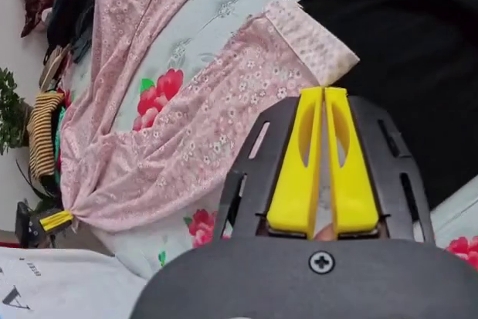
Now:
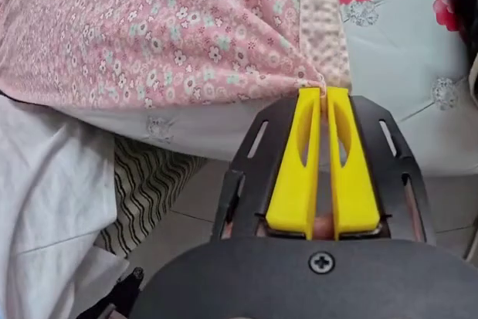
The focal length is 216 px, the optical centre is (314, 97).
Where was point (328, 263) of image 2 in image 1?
on the gripper
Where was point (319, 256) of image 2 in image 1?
on the gripper
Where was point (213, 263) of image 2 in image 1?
on the gripper
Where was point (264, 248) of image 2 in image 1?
on the gripper
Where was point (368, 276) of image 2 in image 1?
on the gripper
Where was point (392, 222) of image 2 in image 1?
on the gripper
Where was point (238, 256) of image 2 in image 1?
on the gripper
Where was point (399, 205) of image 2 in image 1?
on the gripper
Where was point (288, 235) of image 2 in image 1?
on the gripper
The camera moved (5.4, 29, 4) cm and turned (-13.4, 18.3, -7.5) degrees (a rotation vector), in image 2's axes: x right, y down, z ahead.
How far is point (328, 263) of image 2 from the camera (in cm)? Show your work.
In image 1: it moves with the camera, so can't triangulate
Depth ≈ 4.6 cm
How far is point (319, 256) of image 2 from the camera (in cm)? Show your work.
In image 1: it moves with the camera, so can't triangulate
Depth ≈ 4.6 cm
